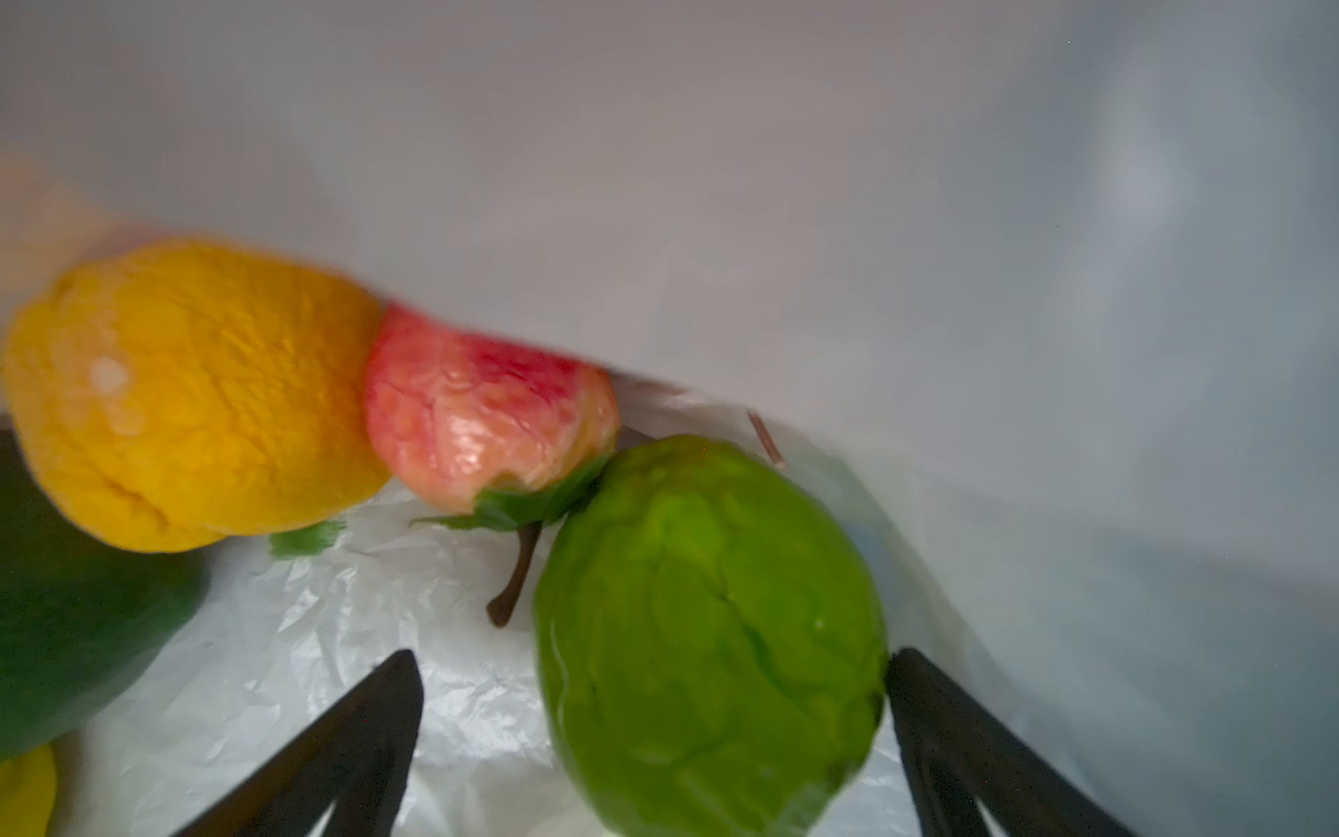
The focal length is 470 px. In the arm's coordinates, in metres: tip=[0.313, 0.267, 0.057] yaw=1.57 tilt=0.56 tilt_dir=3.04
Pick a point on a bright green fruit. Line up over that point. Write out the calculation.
Bright green fruit: pixel (709, 630)
Spot straight below the gripper: (659, 679)
Error right in the picture ≈ 0.008 m
Error up in the picture ≈ 0.013 m
Picture right, in the arm's axes = (cos(yaw), sin(yaw)) = (cos(1.57), sin(1.57)) = (0.001, 1.000)
Picture up, in the arm's axes = (-sin(yaw), cos(yaw)) = (-1.000, 0.001)
Move = error right × picture right + error up × picture up = 0.008 × (0.001, 1.000) + 0.013 × (-1.000, 0.001) = (-0.013, 0.008) m
Goal = tip + move = (0.313, 0.267) + (-0.013, 0.008) = (0.300, 0.275) m
Distance to move = √((-0.013)² + 0.008²) = 0.015 m
Lined up already (within 0.02 m)? 0.015 < 0.02, so yes
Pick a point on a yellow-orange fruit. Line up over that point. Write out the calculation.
Yellow-orange fruit: pixel (188, 392)
Spot straight below the gripper: (659, 679)
Error right in the picture ≈ -0.085 m
Error up in the picture ≈ 0.052 m
Picture right, in the arm's axes = (cos(yaw), sin(yaw)) = (cos(1.57), sin(1.57)) = (0.001, 1.000)
Picture up, in the arm's axes = (-sin(yaw), cos(yaw)) = (-1.000, 0.001)
Move = error right × picture right + error up × picture up = -0.085 × (0.001, 1.000) + 0.052 × (-1.000, 0.001) = (-0.052, -0.085) m
Goal = tip + move = (0.313, 0.267) + (-0.052, -0.085) = (0.261, 0.182) m
Distance to move = √((-0.052)² + (-0.085)²) = 0.100 m
Lined up already (within 0.02 m)? 0.100 ≥ 0.02, so no
